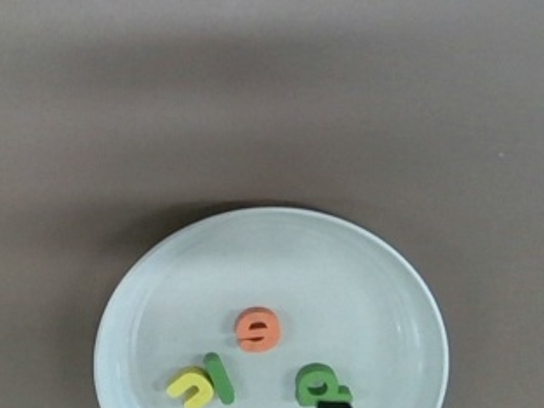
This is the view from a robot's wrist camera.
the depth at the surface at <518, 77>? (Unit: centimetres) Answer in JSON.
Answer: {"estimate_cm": 37.8}
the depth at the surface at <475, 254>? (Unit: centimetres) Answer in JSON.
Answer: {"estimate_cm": 40.7}
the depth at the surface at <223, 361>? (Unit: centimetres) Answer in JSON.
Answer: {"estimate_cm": 40.7}
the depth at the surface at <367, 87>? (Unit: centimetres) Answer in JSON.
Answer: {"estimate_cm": 37.2}
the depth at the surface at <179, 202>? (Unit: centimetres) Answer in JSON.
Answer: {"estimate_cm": 38.0}
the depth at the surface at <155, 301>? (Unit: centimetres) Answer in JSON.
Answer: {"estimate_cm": 39.0}
